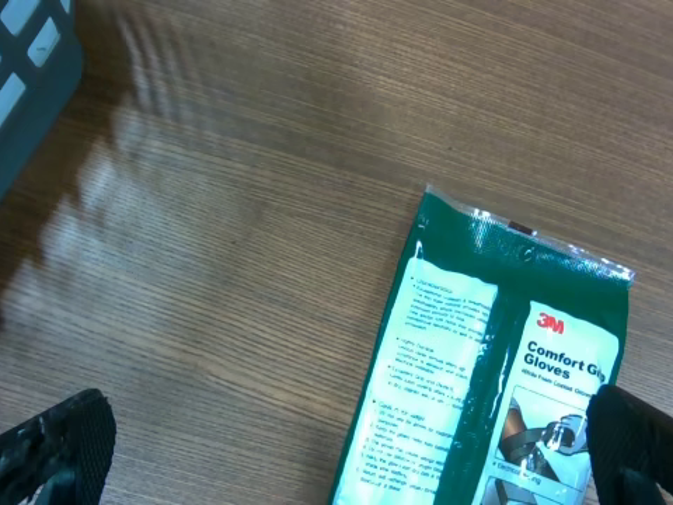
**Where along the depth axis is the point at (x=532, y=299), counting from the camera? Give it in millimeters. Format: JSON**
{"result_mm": 246}

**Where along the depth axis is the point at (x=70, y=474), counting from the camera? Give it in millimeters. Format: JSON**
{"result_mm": 79}

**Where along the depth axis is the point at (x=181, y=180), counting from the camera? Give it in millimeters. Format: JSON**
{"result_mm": 258}

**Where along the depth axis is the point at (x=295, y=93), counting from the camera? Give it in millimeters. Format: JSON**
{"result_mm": 277}

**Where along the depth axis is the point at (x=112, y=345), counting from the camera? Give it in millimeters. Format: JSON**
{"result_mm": 235}

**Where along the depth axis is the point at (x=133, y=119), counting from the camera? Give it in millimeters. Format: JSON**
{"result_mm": 264}

